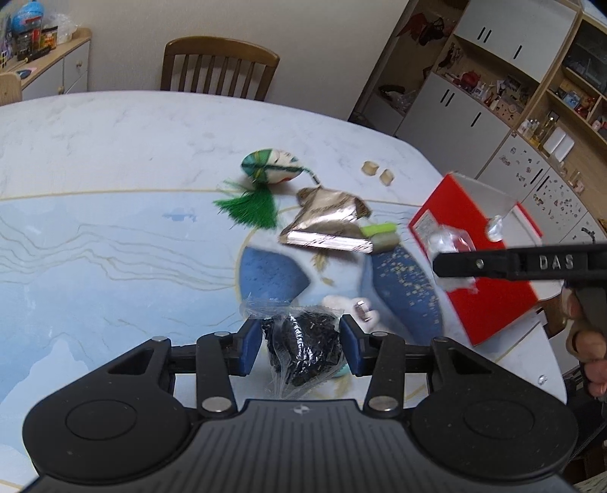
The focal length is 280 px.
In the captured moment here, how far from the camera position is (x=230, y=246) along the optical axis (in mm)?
272

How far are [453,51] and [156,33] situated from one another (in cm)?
253.6

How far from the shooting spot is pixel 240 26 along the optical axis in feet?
2.778

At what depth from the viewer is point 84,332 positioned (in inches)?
6.52

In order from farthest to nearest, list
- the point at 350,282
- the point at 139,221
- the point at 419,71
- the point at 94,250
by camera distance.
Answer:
the point at 419,71 > the point at 350,282 > the point at 139,221 > the point at 94,250

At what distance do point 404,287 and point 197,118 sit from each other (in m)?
0.405

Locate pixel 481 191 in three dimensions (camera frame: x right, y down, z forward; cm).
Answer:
(30.2, -10.2, 39.8)

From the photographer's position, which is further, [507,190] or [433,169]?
[507,190]

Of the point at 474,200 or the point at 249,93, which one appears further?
the point at 249,93

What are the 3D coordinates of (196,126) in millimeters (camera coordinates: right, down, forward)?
(-164, -199, 395)

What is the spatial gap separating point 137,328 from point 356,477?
0.664ft

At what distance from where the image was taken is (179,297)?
219mm

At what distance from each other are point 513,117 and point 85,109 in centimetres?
255.7

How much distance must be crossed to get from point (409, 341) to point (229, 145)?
1.146ft

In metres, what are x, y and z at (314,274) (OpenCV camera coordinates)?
(0.013, 0.023, 0.287)

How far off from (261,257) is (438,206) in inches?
9.82

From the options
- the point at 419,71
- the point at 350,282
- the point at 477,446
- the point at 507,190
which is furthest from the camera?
the point at 419,71

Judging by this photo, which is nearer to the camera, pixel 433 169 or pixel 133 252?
pixel 133 252

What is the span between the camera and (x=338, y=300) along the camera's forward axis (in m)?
0.241

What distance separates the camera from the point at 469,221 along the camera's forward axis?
311mm

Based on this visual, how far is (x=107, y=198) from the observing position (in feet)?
0.822

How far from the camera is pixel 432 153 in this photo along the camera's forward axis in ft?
7.331

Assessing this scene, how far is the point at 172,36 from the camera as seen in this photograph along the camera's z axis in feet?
2.534
